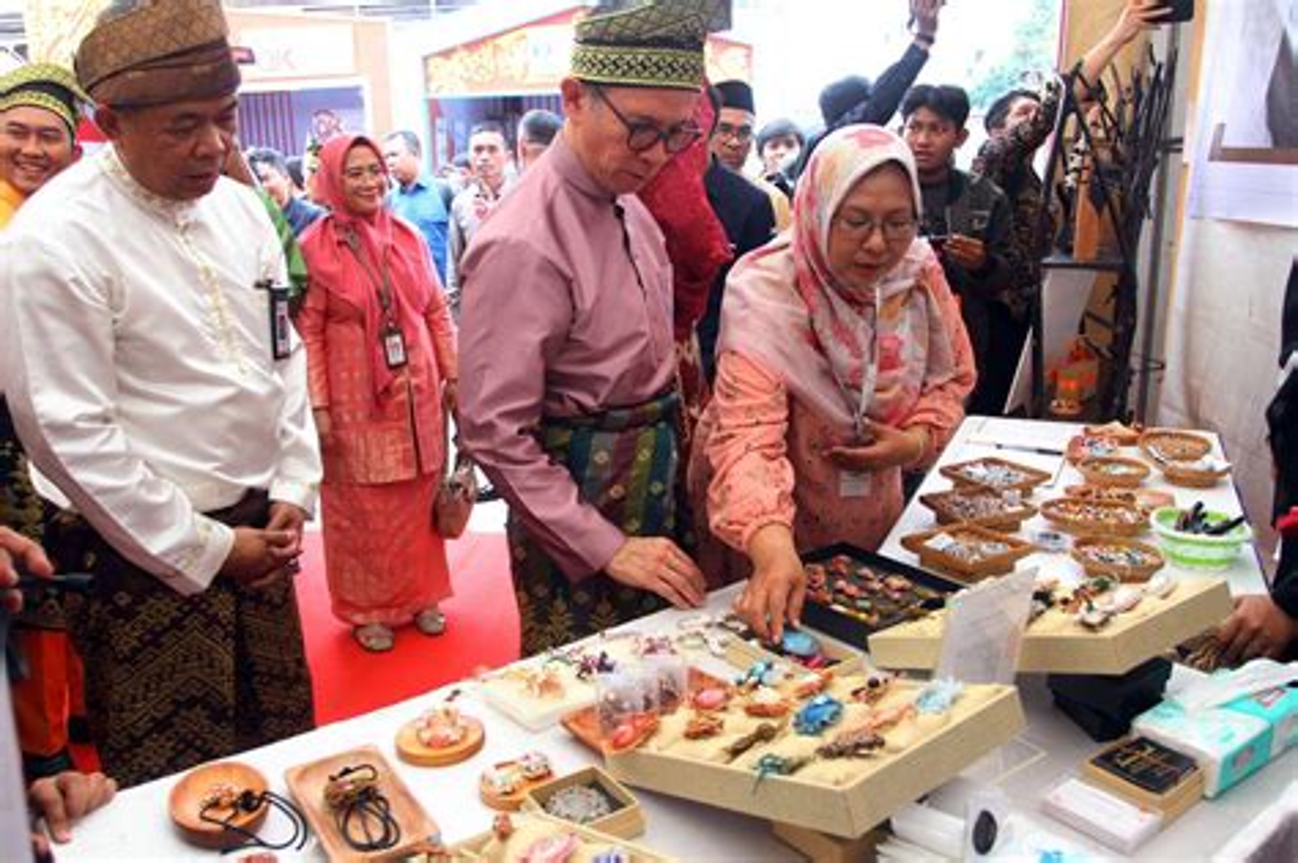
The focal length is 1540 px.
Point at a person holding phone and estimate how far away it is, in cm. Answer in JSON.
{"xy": [959, 220], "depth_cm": 388.5}
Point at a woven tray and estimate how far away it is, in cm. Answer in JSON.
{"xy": [968, 563], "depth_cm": 227.6}
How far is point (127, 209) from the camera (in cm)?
222.9
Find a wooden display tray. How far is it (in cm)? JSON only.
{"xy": [822, 795], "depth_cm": 157.7}
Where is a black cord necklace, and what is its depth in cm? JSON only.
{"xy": [250, 806], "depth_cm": 172.5}
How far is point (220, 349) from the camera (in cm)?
230.5
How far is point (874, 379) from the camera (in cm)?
242.0
